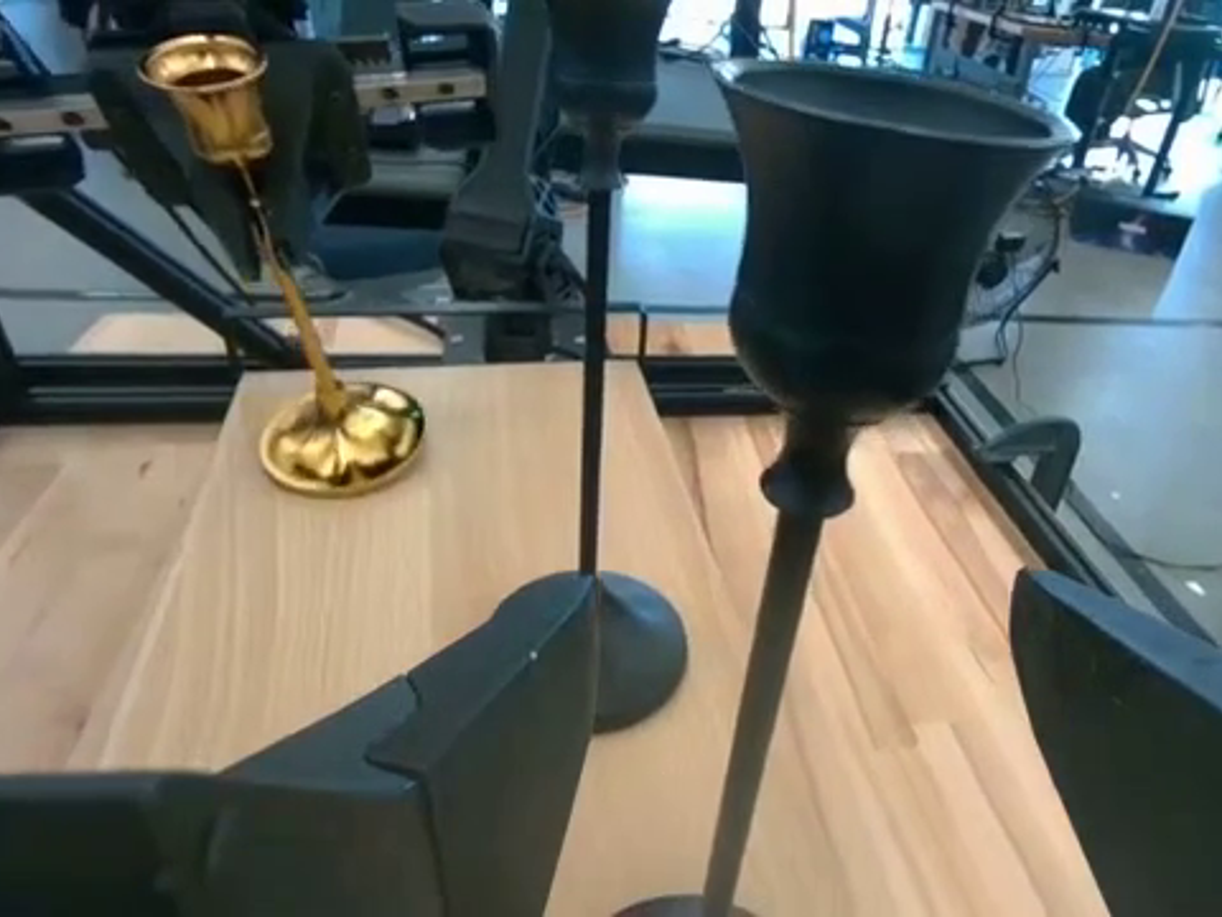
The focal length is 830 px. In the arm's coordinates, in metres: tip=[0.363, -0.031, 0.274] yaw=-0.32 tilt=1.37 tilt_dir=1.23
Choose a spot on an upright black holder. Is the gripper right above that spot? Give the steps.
Upright black holder: at (877, 230)
Spot straight below the gripper: (815, 605)
Gap right in the picture ≈ -0.005 m (as if seen from straight overhead; perspective puts the point's pixel right of the landing spot)
Gap up in the picture ≈ -0.011 m (as if seen from straight overhead; perspective puts the point's pixel above the landing spot)
Picture right, in the arm's axes = (cos(yaw), sin(yaw)) = (cos(-0.32), sin(-0.32)) = (0.949, -0.315)
Picture up, in the arm's axes = (-sin(yaw), cos(yaw)) = (0.315, 0.949)
Move = gap right × picture right + gap up × picture up = -0.005 × (0.949, -0.315) + (-0.011) × (0.315, 0.949) = (-0.008, -0.009) m
New position = tip + move = (0.363, -0.031) + (-0.008, -0.009) = (0.355, -0.040) m
Length of the move = √((-0.008)² + (-0.009)²) = 0.012 m
Lined up (within 0.02 m)? 0.012 < 0.02, so yes
